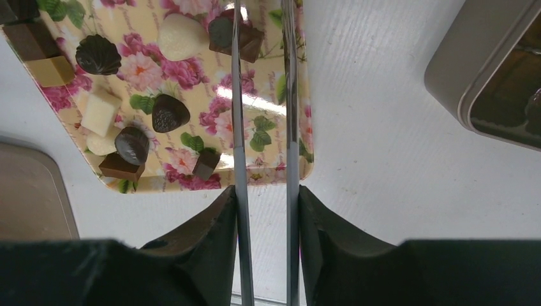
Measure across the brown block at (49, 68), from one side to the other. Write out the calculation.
Actual size ≈ 2.1 cm
Edge pixels: (48, 58), (52, 86)
Size in pixels = √((52 − 48)² + (86 − 58)²) = 28 px
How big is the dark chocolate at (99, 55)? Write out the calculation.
Actual size ≈ 2.8 cm
Edge pixels: (90, 73), (108, 40)
Size in pixels = √((108 − 90)² + (73 − 40)²) = 38 px
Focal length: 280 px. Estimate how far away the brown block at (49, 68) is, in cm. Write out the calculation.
Depth = focal length × actual size / size in pixels = 280 × 2.1 / 28 = 21.0 cm
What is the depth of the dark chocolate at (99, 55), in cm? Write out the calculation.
Depth = focal length × actual size / size in pixels = 280 × 2.8 / 38 = 20.6 cm
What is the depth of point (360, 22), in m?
0.19
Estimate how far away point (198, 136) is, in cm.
24.8
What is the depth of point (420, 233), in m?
0.30
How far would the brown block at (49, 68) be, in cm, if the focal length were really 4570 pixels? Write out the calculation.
Depth = focal length × actual size / size in pixels = 4570 × 2.1 / 28 = 342.8 cm
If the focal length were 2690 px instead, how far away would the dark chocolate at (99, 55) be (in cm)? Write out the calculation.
Depth = focal length × actual size / size in pixels = 2690 × 2.8 / 38 = 198.2 cm
